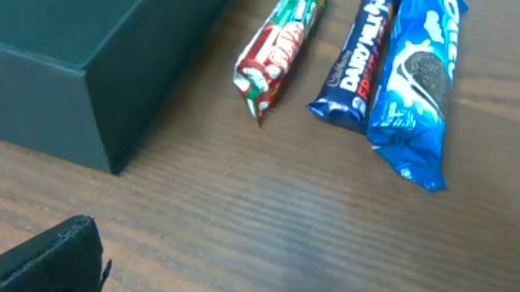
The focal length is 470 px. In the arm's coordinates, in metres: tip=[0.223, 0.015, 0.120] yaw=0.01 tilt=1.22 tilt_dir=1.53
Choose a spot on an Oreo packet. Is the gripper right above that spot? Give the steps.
Oreo packet: pixel (411, 105)
Going straight down, the gripper lands: below the image
Offset right in the image ≈ 0.063 m
Offset up in the image ≈ 0.130 m
Image right, in the arm's axes = (cos(yaw), sin(yaw)) = (cos(0.01), sin(0.01)) = (1.000, 0.010)
Image up, in the arm's axes = (-sin(yaw), cos(yaw)) = (-0.010, 1.000)
Move = offset right × image right + offset up × image up = 0.063 × (1.000, 0.010) + 0.130 × (-0.010, 1.000) = (0.062, 0.131) m
New position = tip + move = (0.223, 0.015) + (0.062, 0.131) = (0.285, 0.146) m
Length of the move = √(0.062² + 0.131²) = 0.145 m
Lined up (within 0.02 m)? 0.145 ≥ 0.02, so no
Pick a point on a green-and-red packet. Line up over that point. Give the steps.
Green-and-red packet: pixel (264, 62)
Going straight down, the gripper lands: below the image
Offset right in the image ≈ -0.019 m
Offset up in the image ≈ 0.164 m
Image right, in the arm's axes = (cos(yaw), sin(yaw)) = (cos(0.01), sin(0.01)) = (1.000, 0.010)
Image up, in the arm's axes = (-sin(yaw), cos(yaw)) = (-0.010, 1.000)
Move = offset right × image right + offset up × image up = -0.019 × (1.000, 0.010) + 0.164 × (-0.010, 1.000) = (-0.021, 0.164) m
New position = tip + move = (0.223, 0.015) + (-0.021, 0.164) = (0.202, 0.179) m
Length of the move = √((-0.021)² + 0.164²) = 0.165 m
Lined up to begin with (within 0.02 m)? 0.165 ≥ 0.02, so no
